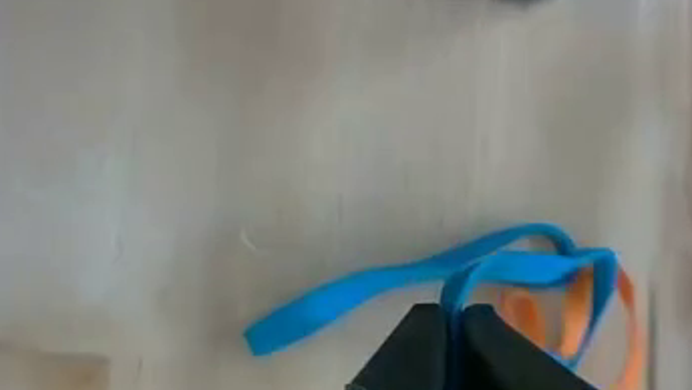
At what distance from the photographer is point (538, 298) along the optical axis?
6.23 inches

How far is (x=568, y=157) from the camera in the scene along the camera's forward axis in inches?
6.56

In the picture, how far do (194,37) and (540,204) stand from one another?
9.3 centimetres

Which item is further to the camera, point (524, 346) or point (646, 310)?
point (646, 310)

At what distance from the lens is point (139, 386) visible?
14.5 centimetres

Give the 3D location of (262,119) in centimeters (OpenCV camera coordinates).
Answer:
(-1.9, -1.7, 15.6)

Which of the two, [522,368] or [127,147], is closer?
[522,368]

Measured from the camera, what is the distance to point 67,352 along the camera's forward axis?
0.144 m

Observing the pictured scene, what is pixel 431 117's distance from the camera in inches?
6.39

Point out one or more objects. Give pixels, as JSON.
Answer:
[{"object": "blue band", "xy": [455, 300]}, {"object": "thin orange band", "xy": [634, 354]}]

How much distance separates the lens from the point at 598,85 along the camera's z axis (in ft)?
0.559

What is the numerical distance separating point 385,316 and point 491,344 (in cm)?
7.0

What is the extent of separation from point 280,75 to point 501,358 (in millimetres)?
98

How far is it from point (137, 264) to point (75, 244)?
1.4 centimetres

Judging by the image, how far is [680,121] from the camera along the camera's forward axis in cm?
17.3

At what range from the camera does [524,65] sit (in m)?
0.168

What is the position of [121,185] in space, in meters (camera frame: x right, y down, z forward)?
(-0.049, -0.002, 0.150)
